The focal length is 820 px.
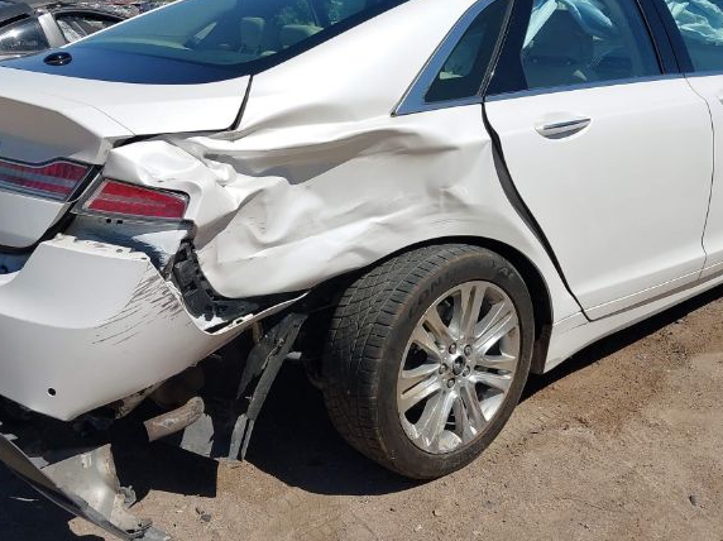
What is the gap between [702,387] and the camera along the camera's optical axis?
136 inches

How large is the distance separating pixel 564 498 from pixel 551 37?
1.62 m

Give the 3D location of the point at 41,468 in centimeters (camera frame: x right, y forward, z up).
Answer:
(-83, 217, -51)

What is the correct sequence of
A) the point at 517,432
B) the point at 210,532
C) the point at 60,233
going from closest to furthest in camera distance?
the point at 60,233 < the point at 210,532 < the point at 517,432

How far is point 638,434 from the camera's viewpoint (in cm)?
312

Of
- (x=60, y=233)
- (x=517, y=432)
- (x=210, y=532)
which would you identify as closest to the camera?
(x=60, y=233)

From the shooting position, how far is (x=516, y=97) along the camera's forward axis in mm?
2758

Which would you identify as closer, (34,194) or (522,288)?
(34,194)

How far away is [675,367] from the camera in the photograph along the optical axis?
3.63 metres

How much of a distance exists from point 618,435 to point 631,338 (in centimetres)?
94

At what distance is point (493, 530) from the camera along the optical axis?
8.57 ft

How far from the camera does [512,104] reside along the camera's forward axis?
2.73 metres

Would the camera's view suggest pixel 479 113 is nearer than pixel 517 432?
Yes

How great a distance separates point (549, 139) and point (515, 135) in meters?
0.16

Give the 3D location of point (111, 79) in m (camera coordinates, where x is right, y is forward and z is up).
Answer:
(-0.74, 2.43, 0.57)

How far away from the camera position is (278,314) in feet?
7.92

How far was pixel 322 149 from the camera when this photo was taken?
2300 millimetres

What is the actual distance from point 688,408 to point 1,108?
2.70 metres

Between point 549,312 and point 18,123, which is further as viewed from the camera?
point 549,312

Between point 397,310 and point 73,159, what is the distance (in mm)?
994

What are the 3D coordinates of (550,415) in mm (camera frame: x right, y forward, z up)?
(747, 3263, -570)

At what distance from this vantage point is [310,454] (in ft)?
9.93

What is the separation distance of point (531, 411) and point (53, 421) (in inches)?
72.2
